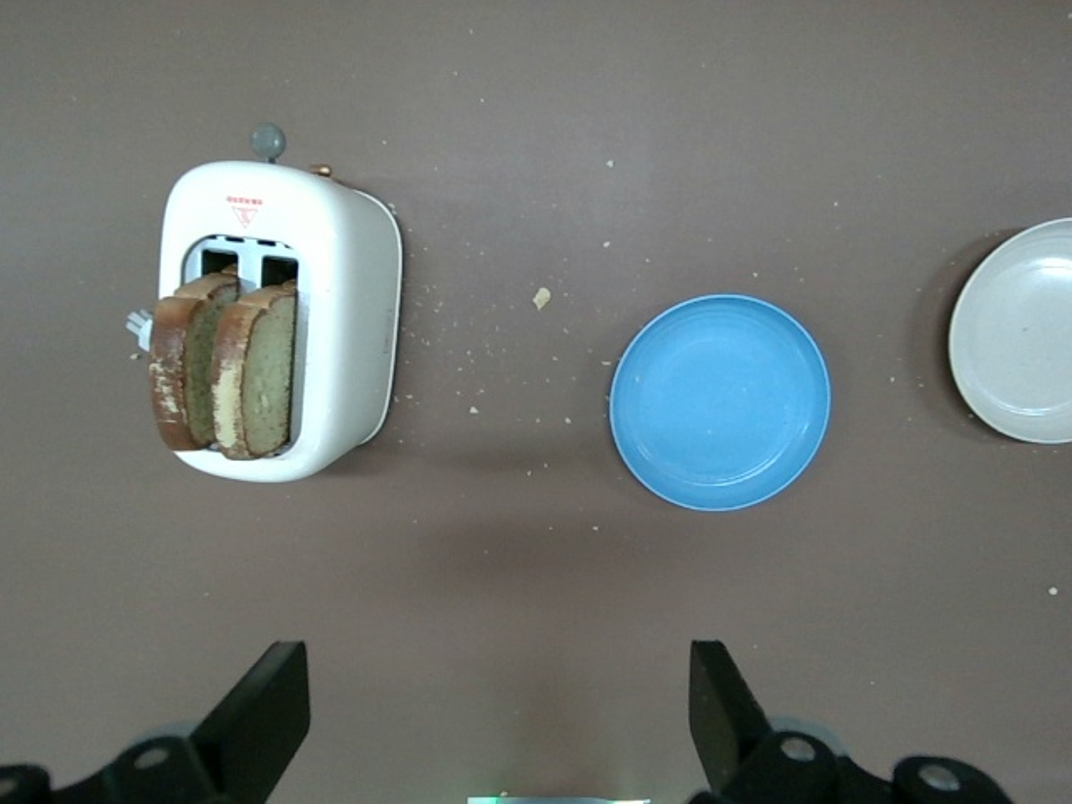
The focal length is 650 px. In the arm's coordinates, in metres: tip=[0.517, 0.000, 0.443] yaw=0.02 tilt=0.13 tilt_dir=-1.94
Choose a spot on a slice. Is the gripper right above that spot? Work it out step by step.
Slice: at (255, 335)
Spot straight below the gripper: (553, 377)
Error right in the picture ≈ -0.172 m
Error up in the picture ≈ 0.061 m
Picture right, in the arm's axes = (cos(yaw), sin(yaw)) = (cos(0.02), sin(0.02)) = (1.000, 0.020)
Picture up, in the arm's axes = (-sin(yaw), cos(yaw)) = (-0.020, 1.000)
Move = error right * picture right + error up * picture up = -0.172 * (1.000, 0.020) + 0.061 * (-0.020, 1.000) = (-0.173, 0.058) m
Goal = tip + move = (0.517, 0.000) + (-0.173, 0.058) = (0.344, 0.058) m
Length of the move = sqrt((-0.173)^2 + 0.058^2) = 0.182 m
Lined up (within 0.02 m)? 0.182 >= 0.02, so no
